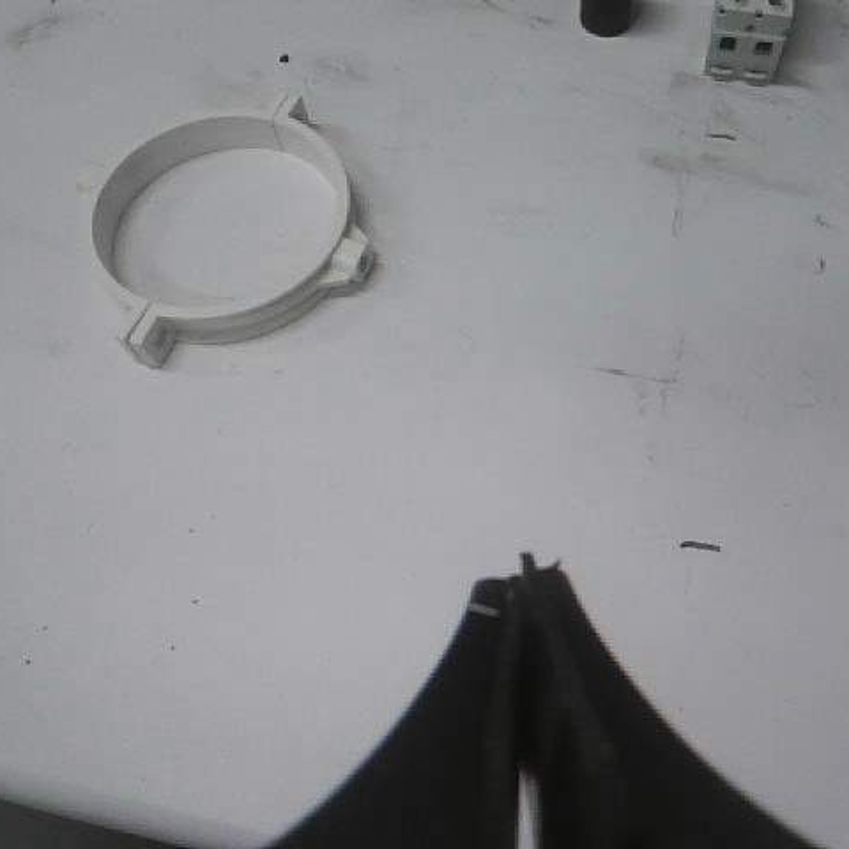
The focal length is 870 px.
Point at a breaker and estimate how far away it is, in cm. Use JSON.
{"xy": [749, 27], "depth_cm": 42.9}
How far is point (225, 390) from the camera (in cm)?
37.8
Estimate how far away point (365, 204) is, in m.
0.425
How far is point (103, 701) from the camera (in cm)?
31.8
